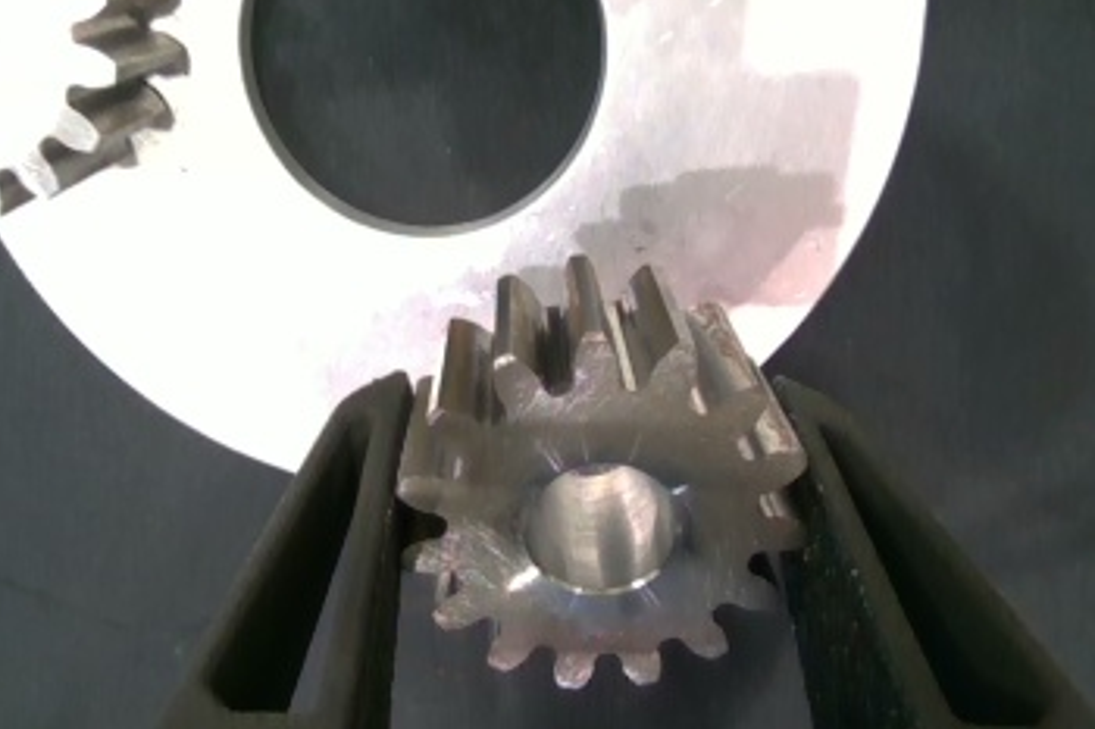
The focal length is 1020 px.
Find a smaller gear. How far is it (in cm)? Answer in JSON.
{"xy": [602, 508], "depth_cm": 10.6}
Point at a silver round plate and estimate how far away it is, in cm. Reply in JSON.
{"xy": [755, 164], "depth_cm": 14.9}
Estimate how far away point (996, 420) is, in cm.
17.2
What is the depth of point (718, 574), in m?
0.107
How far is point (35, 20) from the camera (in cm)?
11.4
